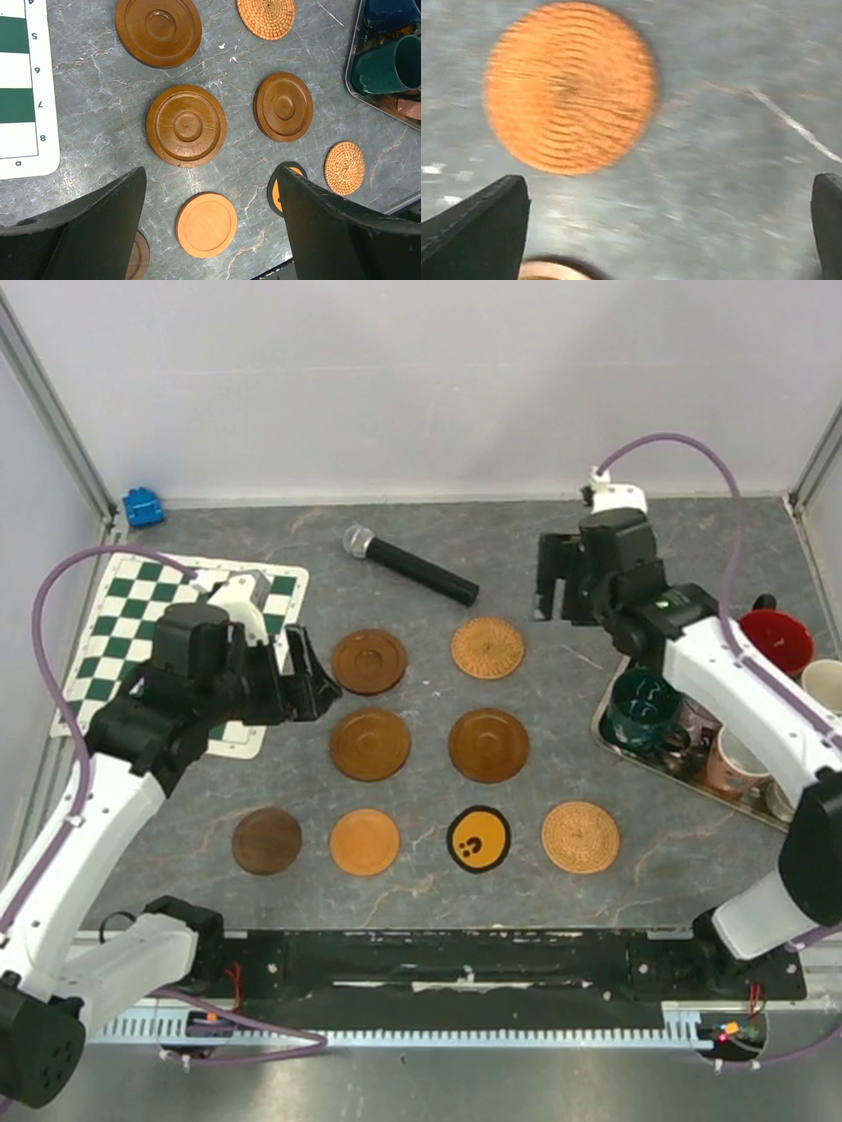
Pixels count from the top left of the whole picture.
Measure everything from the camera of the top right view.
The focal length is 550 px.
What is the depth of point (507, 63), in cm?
34.4
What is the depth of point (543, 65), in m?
0.34
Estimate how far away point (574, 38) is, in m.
0.34
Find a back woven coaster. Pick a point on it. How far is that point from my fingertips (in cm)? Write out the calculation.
Where the fingertips would meet: pixel (670, 185), depth: about 14.9 cm
Back woven coaster: pixel (570, 86), depth: about 33.8 cm
Forward = object depth - fingertip depth = 33.8 - 14.9 = 18.9 cm
Right of the fingertips: about -6.3 cm
Down from the fingertips: about -3.9 cm
Total distance = sqrt(forward^2 + right^2 + down^2) = sqrt(18.9^2 + (-6.3)^2 + (-3.9)^2) = 20.3 cm
